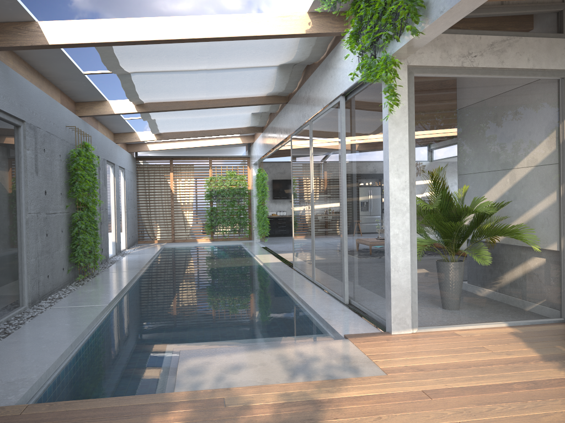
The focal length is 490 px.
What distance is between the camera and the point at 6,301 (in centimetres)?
590

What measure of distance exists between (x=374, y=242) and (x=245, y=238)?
12.7 m

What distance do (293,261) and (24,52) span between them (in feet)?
19.5

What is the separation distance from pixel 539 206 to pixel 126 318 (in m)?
4.96

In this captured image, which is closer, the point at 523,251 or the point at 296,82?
the point at 523,251

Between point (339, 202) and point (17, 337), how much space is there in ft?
13.4

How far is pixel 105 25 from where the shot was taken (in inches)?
219

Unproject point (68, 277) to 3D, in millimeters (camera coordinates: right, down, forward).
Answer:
(-3653, 1136, 8361)

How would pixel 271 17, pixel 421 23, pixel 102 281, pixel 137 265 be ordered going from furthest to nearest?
pixel 137 265 > pixel 102 281 > pixel 271 17 > pixel 421 23

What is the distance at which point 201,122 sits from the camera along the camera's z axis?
502 inches

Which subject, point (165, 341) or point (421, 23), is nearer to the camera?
point (421, 23)

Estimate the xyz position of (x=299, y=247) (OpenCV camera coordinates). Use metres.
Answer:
(0.33, 0.69, 9.31)

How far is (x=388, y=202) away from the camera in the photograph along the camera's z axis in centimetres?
484

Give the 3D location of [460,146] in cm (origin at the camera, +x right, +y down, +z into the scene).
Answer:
(181, -66, 497)

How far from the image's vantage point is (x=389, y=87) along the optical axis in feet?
14.3

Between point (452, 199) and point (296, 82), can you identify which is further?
point (296, 82)

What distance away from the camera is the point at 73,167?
8218 millimetres

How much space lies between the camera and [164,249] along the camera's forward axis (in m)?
15.8

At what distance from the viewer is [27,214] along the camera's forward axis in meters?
6.48

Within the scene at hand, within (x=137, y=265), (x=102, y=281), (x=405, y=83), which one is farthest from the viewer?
(x=137, y=265)

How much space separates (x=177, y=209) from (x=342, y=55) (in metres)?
13.0

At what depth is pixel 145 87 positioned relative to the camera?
8449 millimetres

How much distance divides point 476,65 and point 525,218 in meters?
1.67
